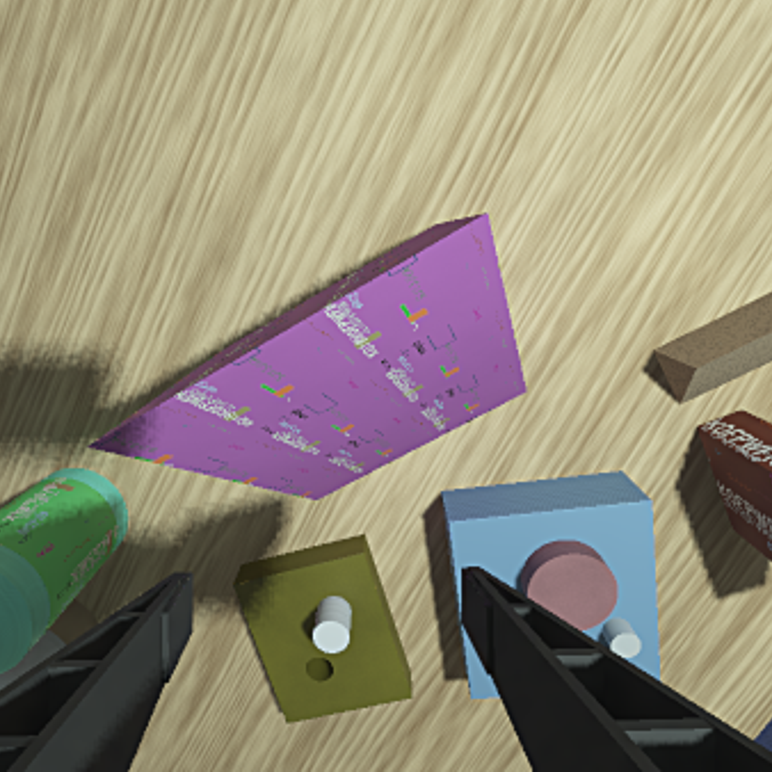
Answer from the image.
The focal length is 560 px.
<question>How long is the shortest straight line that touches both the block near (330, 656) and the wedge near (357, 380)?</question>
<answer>1.1 inches.</answer>
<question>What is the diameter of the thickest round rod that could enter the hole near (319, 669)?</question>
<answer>0.7 inches.</answer>
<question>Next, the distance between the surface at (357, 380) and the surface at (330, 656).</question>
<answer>8.3 inches.</answer>
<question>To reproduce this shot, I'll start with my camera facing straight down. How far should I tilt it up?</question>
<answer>15 degrees.</answer>
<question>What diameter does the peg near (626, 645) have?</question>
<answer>0.6 inches.</answer>
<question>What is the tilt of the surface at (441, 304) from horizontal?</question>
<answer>55 degrees.</answer>
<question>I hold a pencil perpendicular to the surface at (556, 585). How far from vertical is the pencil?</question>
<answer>0 degrees.</answer>
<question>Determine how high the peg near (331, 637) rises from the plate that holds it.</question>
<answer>0.9 inches.</answer>
